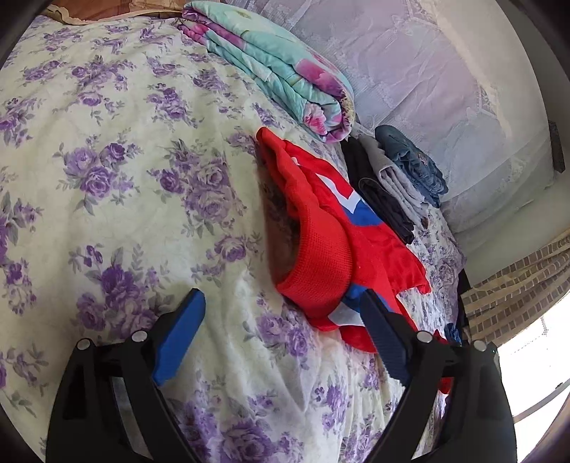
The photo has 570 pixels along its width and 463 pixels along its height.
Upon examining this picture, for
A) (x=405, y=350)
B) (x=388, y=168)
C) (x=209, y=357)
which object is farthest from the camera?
(x=388, y=168)

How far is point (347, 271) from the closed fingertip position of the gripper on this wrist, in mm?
44

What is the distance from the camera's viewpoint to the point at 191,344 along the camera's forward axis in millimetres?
88

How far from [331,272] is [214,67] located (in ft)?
1.05

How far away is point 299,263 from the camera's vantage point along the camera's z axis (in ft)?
0.41

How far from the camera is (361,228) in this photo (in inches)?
13.71

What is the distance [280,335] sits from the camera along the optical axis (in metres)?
0.13

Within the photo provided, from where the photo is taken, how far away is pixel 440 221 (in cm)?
79.4

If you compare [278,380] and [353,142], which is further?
[353,142]

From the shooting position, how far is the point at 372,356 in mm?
210

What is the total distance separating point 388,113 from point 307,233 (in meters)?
0.79

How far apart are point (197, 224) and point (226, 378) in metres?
0.09

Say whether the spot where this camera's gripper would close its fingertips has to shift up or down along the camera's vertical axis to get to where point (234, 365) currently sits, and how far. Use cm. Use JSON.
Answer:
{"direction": "down", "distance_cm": 3.3}

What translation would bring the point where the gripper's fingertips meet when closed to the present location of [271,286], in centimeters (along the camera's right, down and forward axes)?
(-0.6, 0.0, 1.3)

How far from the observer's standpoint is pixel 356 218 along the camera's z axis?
1.145 feet

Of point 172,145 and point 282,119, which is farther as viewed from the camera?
point 282,119

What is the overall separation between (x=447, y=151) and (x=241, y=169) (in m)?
0.88

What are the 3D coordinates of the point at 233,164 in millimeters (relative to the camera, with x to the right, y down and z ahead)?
(-41, -59, 176)

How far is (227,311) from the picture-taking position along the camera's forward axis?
0.11m

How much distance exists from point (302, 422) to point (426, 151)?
2.995 ft

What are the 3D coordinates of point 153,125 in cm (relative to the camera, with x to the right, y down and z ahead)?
(-9.8, -8.3, 13.1)

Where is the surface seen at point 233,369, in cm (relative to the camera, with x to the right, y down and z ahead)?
(-2.5, 6.9, 9.5)

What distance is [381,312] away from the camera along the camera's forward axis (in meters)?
0.09

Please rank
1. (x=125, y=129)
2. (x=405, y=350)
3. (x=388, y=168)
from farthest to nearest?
(x=388, y=168)
(x=125, y=129)
(x=405, y=350)

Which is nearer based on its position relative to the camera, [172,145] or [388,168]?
[172,145]

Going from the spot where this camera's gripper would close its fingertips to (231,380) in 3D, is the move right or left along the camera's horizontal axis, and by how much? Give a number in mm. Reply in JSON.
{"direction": "left", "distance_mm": 25}

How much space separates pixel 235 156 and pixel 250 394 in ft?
0.59
